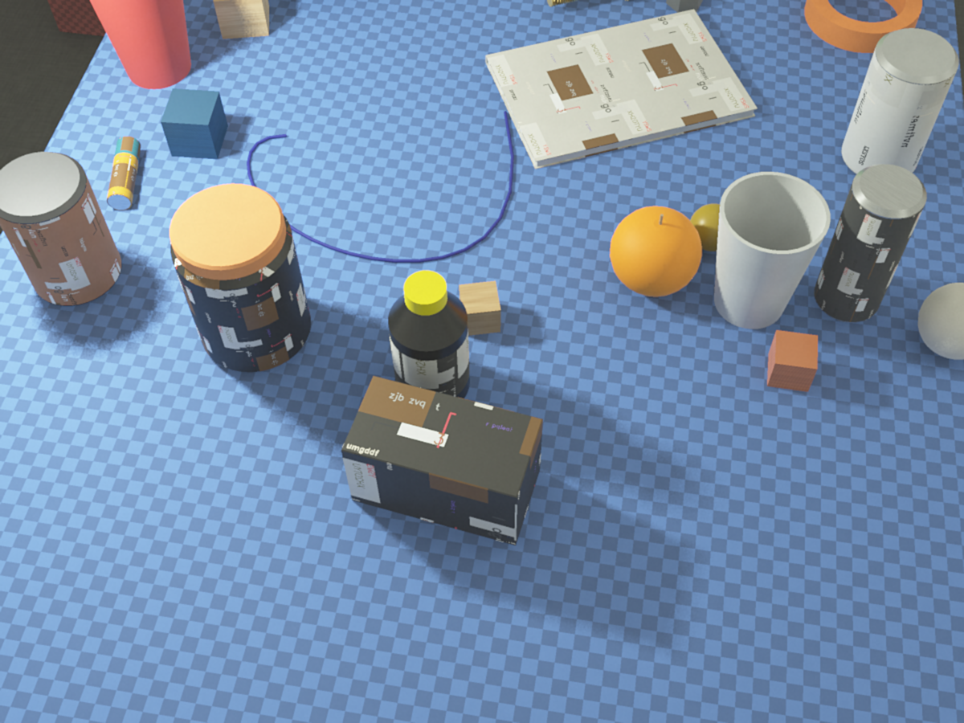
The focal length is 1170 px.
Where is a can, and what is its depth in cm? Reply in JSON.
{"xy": [57, 228], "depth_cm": 88.6}
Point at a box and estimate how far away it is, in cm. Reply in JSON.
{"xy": [443, 459], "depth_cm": 79.2}
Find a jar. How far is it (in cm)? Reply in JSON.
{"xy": [240, 276], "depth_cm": 82.6}
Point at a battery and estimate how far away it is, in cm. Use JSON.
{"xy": [124, 173], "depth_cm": 101.9}
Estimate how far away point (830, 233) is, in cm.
99.8
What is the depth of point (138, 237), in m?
1.004
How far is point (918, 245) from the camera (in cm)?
98.9
